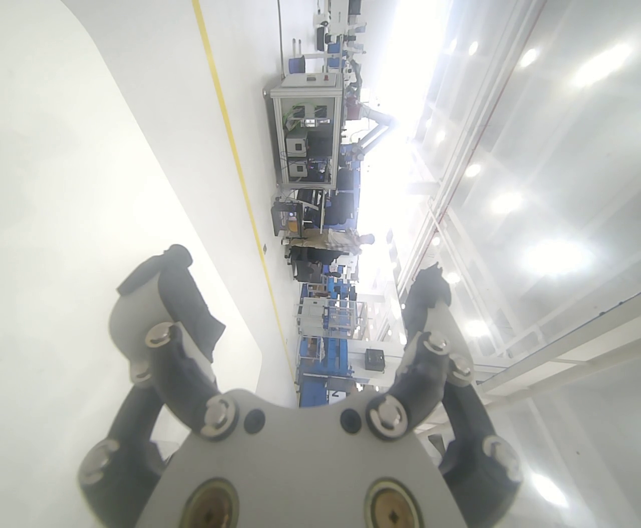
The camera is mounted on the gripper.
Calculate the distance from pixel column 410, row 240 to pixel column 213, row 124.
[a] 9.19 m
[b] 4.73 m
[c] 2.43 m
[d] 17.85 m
[a] 9.19 m
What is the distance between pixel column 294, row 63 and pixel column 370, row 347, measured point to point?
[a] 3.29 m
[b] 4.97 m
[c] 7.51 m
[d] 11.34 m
[c] 7.51 m
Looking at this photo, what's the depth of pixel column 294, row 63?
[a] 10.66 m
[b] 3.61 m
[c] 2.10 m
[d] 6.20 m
[b] 3.61 m
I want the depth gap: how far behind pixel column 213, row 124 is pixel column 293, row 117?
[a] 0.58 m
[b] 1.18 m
[b] 1.18 m
